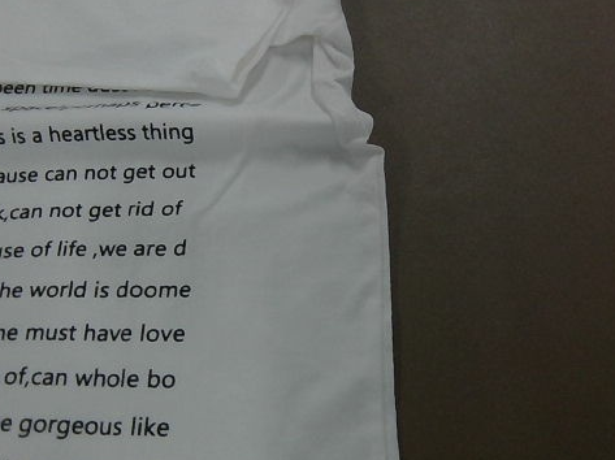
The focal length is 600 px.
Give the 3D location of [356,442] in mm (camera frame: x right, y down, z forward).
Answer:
(22, 97, 271)

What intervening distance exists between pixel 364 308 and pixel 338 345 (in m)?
0.02

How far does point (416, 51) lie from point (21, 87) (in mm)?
235

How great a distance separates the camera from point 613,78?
32.2 centimetres

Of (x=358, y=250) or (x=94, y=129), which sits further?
(x=94, y=129)

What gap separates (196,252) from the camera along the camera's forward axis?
12.29 inches

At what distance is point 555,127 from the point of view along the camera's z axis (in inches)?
12.43

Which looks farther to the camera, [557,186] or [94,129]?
[94,129]

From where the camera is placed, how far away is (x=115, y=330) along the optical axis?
30.2 centimetres

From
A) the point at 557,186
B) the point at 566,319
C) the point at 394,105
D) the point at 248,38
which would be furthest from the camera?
the point at 248,38

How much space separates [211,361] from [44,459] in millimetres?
91

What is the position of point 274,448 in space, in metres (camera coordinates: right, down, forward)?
(-0.015, 0.101, 0.274)

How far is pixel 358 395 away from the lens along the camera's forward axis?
0.28 metres

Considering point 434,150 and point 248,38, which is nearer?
point 434,150

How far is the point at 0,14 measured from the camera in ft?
1.25

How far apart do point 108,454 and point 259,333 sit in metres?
0.09

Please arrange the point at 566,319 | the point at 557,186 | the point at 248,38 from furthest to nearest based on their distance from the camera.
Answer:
the point at 248,38, the point at 557,186, the point at 566,319

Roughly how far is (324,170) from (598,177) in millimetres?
138

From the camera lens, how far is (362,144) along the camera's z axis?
1.044ft

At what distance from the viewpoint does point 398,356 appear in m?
0.28

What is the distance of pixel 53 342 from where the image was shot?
0.994ft

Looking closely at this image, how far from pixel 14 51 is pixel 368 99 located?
0.717ft

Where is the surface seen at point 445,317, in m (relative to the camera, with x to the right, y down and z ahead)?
(0.066, 0.042, 0.288)
